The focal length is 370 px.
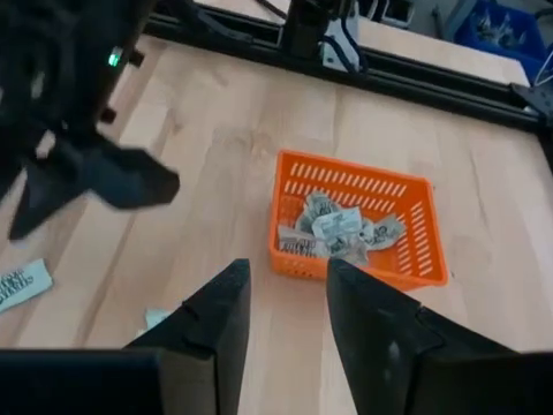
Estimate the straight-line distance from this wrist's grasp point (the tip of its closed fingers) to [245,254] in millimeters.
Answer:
241

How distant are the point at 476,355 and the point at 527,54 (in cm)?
289.7

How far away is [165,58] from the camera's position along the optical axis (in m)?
0.471

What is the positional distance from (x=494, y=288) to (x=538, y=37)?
2678 millimetres

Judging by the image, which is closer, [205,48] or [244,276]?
[244,276]

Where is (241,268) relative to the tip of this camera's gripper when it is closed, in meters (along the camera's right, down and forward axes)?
(-0.013, -0.003, -0.011)

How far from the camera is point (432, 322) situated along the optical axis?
0.069 metres

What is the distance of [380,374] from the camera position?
0.240 feet

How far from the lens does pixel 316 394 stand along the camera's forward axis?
29.5cm

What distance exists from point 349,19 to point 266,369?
49.5cm

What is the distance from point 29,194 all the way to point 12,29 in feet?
0.308

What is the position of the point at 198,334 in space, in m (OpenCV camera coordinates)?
(-0.013, 0.021, 0.062)

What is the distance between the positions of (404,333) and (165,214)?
1.021ft

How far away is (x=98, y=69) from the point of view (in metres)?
0.197

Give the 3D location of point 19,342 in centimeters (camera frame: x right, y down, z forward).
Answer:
(-19.1, 10.1, 26.2)

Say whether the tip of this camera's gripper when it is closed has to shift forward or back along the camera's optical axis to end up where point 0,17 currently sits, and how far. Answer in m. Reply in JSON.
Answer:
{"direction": "forward", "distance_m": 0.051}

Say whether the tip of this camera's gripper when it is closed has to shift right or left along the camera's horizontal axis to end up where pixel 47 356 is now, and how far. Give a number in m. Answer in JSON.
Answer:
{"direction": "left", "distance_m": 0.025}

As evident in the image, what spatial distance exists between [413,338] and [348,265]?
1.51 inches

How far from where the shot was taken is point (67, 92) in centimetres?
19.2

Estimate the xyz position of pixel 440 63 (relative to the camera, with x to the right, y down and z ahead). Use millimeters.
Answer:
(251, -220, 590)

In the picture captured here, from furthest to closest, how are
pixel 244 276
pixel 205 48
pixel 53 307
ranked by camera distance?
pixel 205 48 > pixel 53 307 > pixel 244 276

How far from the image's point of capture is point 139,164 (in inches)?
7.48

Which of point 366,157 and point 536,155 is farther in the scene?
point 536,155

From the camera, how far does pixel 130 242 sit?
32.6cm

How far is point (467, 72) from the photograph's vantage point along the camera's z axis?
59.3cm

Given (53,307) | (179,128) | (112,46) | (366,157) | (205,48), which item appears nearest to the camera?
(112,46)

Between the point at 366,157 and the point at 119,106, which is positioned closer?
the point at 119,106
